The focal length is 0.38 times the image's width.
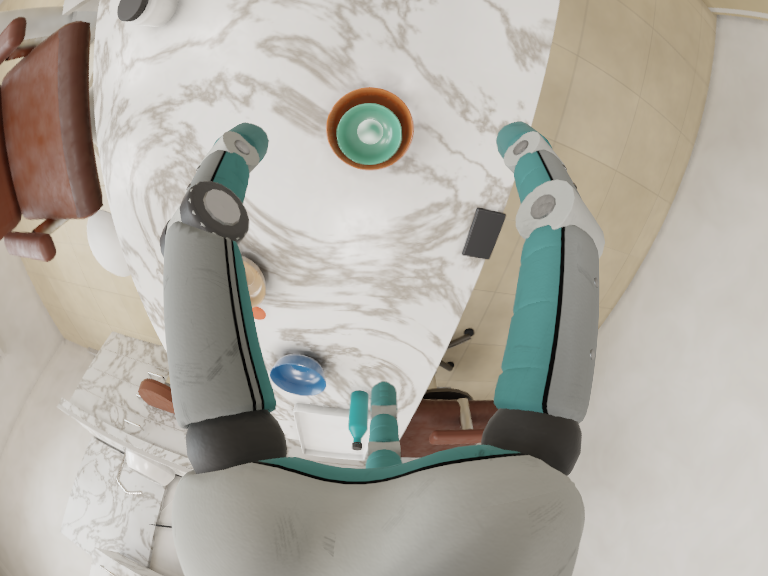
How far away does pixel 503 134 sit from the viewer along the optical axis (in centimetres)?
9.1

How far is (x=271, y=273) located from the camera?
1.834 feet

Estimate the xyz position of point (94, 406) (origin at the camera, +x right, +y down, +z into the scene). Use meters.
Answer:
(-2.285, 0.936, 1.314)

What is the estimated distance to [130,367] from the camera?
1.70 meters

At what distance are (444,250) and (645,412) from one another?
1940 mm

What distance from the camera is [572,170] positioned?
1126 mm

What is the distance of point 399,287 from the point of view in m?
0.58

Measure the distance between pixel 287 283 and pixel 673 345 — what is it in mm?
2070

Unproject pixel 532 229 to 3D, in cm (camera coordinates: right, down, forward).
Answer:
(3.4, -1.3, 5.8)

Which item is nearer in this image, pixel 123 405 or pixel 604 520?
pixel 604 520

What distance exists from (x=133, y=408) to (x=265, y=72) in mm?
2384

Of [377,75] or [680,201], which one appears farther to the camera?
[680,201]

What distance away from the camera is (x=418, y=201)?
18.47 inches

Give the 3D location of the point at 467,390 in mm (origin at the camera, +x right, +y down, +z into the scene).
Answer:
(699, 858, 2250)

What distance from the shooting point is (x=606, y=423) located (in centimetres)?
152.8

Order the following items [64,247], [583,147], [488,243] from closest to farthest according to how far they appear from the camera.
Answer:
1. [488,243]
2. [583,147]
3. [64,247]

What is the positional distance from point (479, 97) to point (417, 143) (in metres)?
0.12

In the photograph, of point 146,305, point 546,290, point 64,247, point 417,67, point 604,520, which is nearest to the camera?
point 546,290

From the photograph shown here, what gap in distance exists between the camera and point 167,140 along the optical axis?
372 millimetres

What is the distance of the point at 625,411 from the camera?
1384 mm

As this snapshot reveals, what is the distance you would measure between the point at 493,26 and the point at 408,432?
1416 mm

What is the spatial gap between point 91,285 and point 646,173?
4.05 meters

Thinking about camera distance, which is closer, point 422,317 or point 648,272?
point 422,317
